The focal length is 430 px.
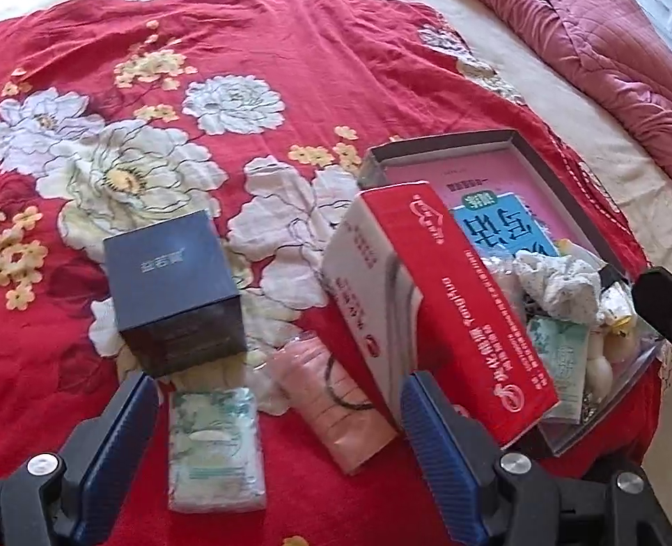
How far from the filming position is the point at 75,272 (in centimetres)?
27.8

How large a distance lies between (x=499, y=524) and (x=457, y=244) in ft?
0.71

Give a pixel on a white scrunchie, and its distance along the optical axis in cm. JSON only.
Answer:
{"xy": [563, 284], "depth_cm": 27.0}

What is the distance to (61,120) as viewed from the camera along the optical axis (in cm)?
35.4

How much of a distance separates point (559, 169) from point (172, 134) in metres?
0.46

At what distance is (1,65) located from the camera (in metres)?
0.36

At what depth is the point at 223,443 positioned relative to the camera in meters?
0.23

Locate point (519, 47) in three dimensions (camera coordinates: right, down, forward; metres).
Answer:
(0.378, -0.440, 0.712)

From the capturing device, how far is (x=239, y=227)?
327 mm

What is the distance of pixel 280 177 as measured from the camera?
35.5 centimetres

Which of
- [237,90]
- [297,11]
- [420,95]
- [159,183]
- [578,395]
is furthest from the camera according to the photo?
[297,11]

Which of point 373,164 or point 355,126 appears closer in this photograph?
point 373,164

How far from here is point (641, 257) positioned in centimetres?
43.5

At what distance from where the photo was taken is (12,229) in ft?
0.89

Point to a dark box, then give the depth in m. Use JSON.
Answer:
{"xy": [176, 294], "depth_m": 0.226}

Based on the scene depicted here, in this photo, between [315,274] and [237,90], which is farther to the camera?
[237,90]

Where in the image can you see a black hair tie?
(358, 407)

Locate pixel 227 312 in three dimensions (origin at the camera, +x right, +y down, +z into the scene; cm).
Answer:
(-6.2, 2.3, 24.1)

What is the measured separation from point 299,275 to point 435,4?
706mm

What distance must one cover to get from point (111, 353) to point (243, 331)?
0.311 ft
